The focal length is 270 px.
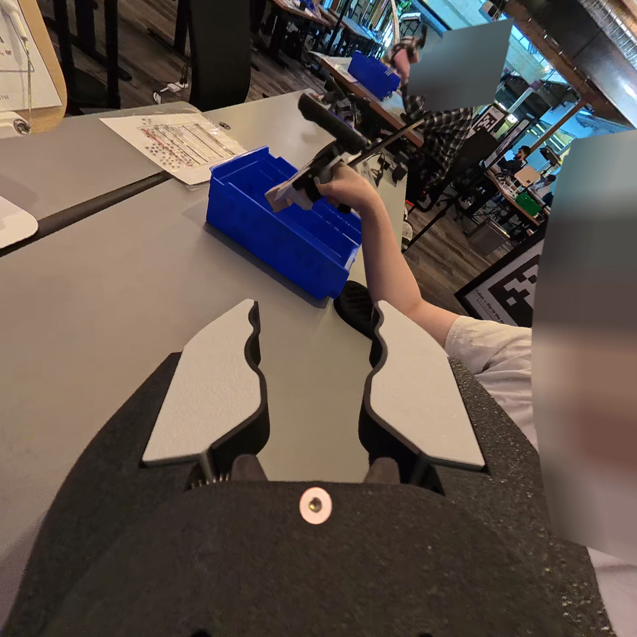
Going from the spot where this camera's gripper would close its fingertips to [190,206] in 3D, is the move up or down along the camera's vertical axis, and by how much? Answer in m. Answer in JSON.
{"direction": "up", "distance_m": 0.202}

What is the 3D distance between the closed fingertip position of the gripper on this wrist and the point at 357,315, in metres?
0.412

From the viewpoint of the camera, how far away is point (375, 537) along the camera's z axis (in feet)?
0.150

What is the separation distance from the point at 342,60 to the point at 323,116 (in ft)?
6.636

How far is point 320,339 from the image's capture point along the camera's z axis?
1.586ft

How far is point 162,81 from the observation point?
6.937 ft

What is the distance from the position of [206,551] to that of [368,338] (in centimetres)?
52.8

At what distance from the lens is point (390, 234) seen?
0.504 m

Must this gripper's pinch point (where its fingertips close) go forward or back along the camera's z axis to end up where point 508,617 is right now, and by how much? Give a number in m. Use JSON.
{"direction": "back", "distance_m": 0.106}

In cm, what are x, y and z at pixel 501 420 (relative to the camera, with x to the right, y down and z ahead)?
(4.8, 2.7, 7.1)

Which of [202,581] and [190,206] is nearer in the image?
[202,581]

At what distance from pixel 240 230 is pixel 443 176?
2.187 meters

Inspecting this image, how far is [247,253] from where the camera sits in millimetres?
509

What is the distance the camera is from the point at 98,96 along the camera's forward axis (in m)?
1.507

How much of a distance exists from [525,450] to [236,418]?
71 millimetres

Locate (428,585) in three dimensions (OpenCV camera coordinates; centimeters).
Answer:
(1.7, 4.1, 4.1)

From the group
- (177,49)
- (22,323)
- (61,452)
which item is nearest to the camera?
(61,452)

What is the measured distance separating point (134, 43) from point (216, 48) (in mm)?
2135

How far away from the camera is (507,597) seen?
0.131 ft

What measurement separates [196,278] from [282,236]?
0.158 m

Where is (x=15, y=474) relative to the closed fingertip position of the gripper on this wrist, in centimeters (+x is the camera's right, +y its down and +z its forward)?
(-25.0, 13.8, 7.7)

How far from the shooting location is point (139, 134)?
21.09 inches

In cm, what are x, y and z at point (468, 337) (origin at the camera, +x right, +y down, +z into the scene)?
(26.0, 3.3, 46.3)

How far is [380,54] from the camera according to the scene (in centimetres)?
467.2

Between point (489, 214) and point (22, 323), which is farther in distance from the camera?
point (489, 214)

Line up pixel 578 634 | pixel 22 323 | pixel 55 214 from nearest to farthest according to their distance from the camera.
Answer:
pixel 578 634
pixel 22 323
pixel 55 214

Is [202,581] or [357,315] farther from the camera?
[357,315]
